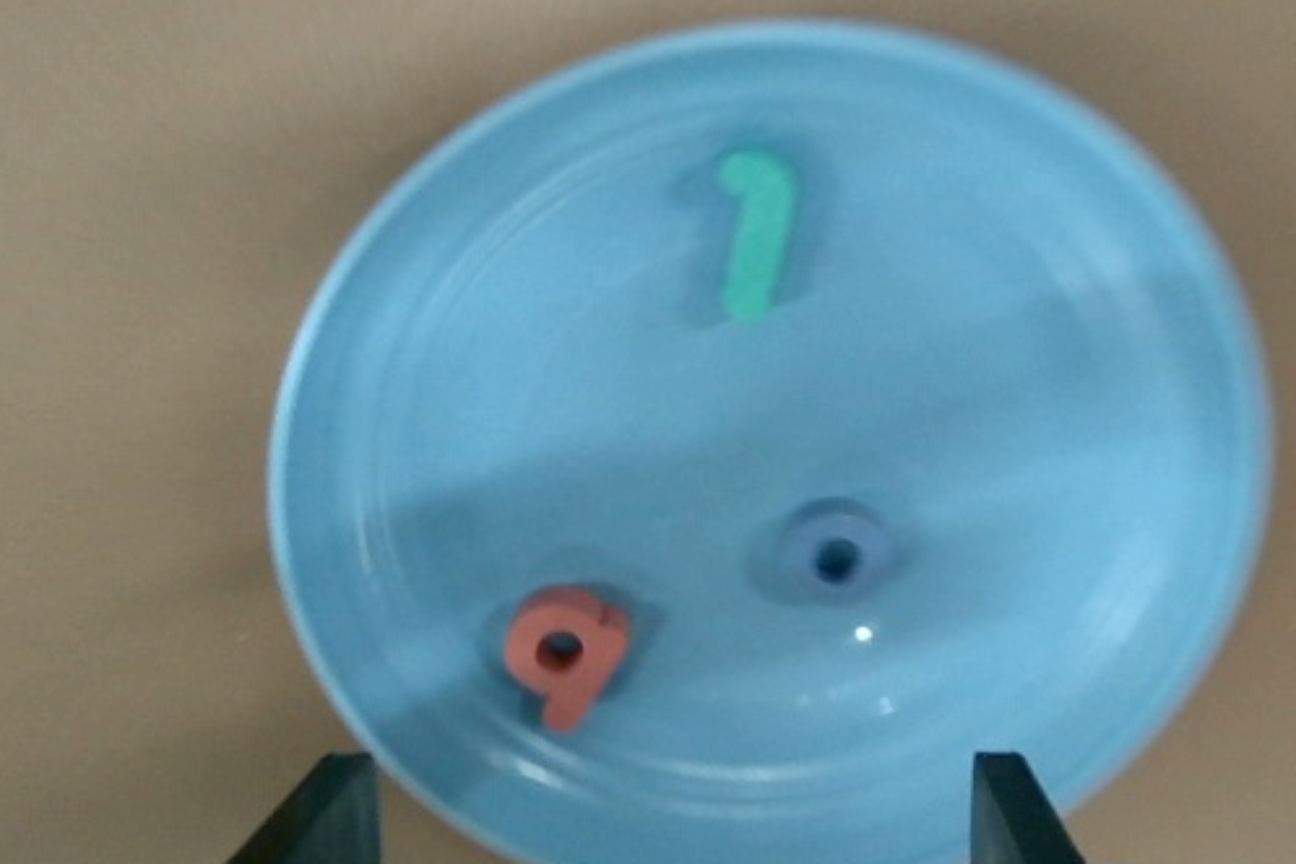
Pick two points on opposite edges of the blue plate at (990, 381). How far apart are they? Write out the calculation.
Physical size ≈ 19.6 cm
Edge pixels: (271, 465), (1268, 465)
Size in the image = 1268 - 271 = 997 px
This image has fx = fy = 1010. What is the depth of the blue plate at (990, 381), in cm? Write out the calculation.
Depth = focal length * physical size / size in the image = 1010 * 19.6 / 997 = 19.9 cm
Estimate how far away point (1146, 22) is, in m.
0.197
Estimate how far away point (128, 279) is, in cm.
19.8
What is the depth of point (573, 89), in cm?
17.2
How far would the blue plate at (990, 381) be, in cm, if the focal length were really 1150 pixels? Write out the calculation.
Depth = focal length * physical size / size in the image = 1150 * 19.6 / 997 = 22.6 cm
